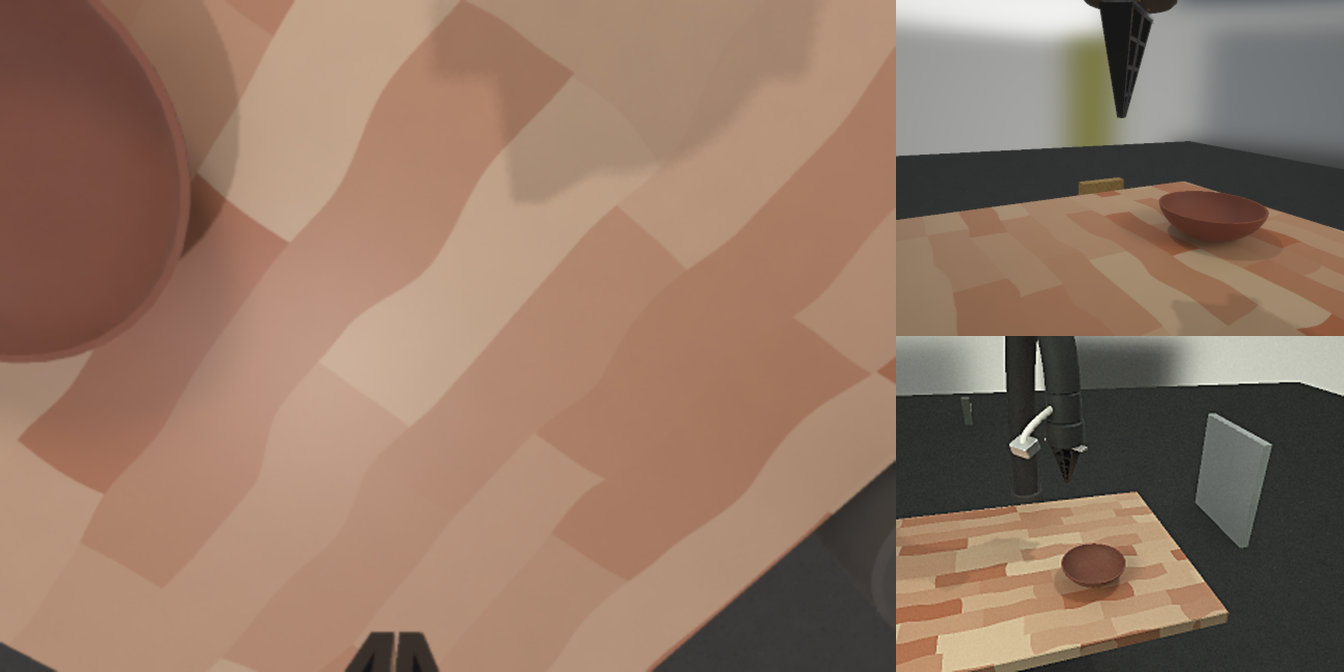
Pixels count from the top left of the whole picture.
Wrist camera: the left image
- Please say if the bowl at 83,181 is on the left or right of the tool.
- Left, judging by the image.
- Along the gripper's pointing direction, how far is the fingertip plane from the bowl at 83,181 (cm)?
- Looks like 14.5 cm.
